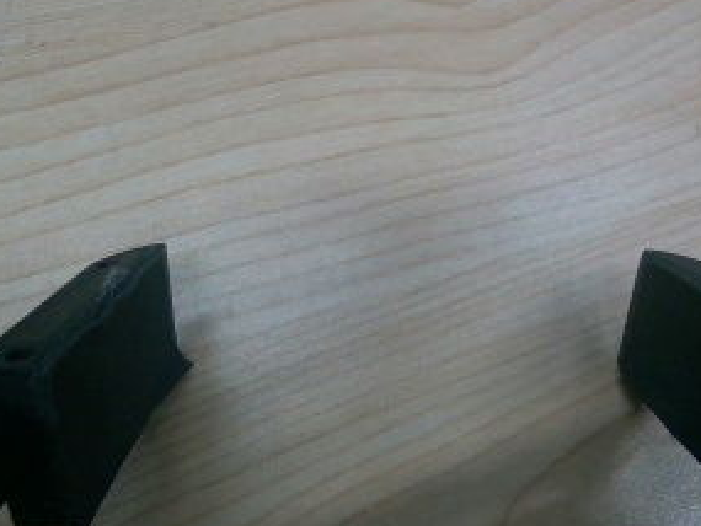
### How far is pixel 434,62 from me, looking through this camera? I need it in metres.
0.133 m

### Would you say pixel 532,451 lies more than 0.04 m from where the camera is?
yes

### I want to know how far pixel 311,478 is from the camera. I need it in metres.
0.092 m

### How far is pixel 200,428 from where the picture was taken? I need it in metres.
0.095 m

### Can you measure pixel 532,451 to pixel 249,357? I need it in metres.
0.054 m

### Pixel 151,465 is how far from the camera? I need it in metres.
0.092 m

